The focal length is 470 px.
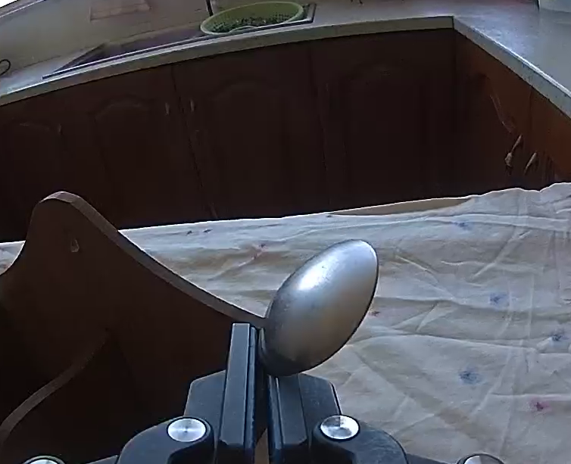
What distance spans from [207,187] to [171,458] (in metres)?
1.263

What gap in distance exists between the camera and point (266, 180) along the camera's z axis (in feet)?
4.197

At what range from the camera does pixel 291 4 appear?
1.297 m

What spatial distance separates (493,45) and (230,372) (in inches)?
32.59

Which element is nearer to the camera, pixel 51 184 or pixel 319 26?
pixel 319 26

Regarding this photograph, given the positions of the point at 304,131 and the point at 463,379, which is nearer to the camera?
the point at 463,379

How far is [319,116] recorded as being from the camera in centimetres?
116.3

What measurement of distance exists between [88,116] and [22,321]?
46.67 inches

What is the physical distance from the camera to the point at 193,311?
0.134 metres

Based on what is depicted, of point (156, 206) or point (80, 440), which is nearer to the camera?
point (80, 440)

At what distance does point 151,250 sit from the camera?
428 millimetres

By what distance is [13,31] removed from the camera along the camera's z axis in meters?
1.607

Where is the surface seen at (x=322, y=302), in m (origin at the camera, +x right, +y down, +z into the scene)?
(0.008, 0.016, 0.105)

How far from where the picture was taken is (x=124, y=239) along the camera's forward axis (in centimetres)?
13.5

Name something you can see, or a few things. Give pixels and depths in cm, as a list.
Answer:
- spoon (326, 303): 10.4 cm

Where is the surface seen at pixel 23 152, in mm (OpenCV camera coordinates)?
(-817, -246, 1285)

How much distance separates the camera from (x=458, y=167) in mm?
1158

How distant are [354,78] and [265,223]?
0.778 meters
